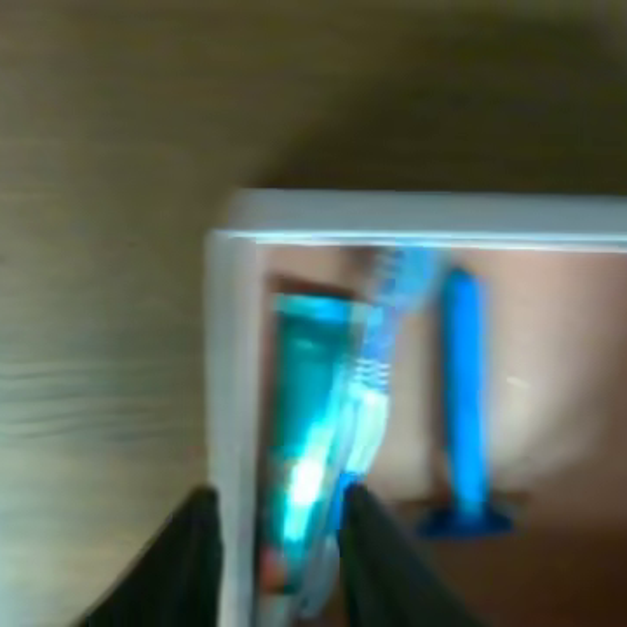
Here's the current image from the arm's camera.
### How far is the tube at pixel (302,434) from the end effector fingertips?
Roughly 0.124 metres

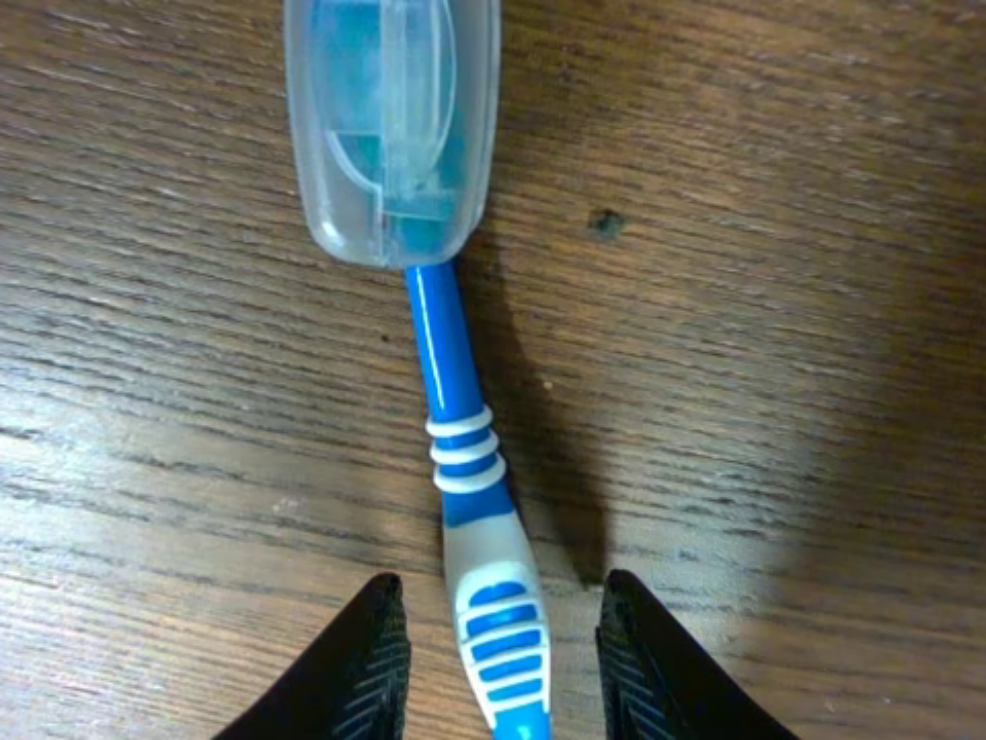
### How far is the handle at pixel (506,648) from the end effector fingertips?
Roughly 0.005 metres

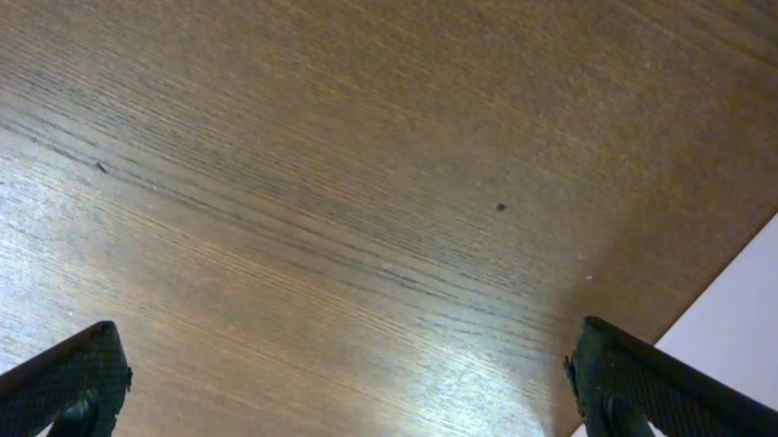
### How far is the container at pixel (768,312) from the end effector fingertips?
Roughly 0.246 metres

